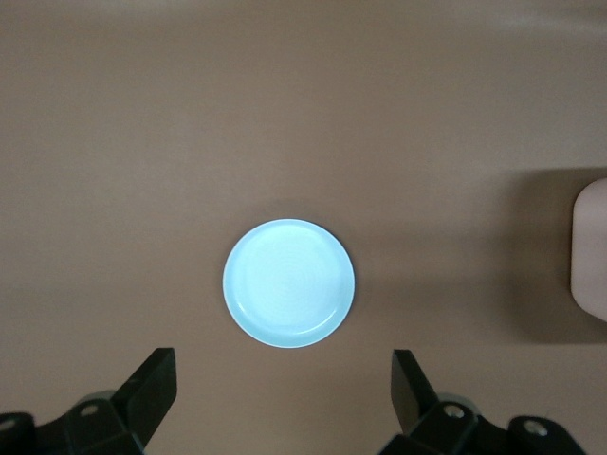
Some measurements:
Of the point at (533, 203) and the point at (476, 419), the one in front from the camera's view is the point at (476, 419).
In this image, the depth of the point at (309, 282) is roughly 0.534 m.
From the viewpoint of this photo, the point at (563, 123) is 0.520 m away.
In the real scene, the point at (91, 102) and the point at (309, 282) are separated by 0.406 m, point to point.
The direct distance between the point at (36, 300) and the point at (533, 203) works out to 0.746 m.
distance from the point at (180, 94) to the point at (563, 123) is roughly 0.548 m
From the look of it, the point at (180, 94) is 0.521 m from the camera.
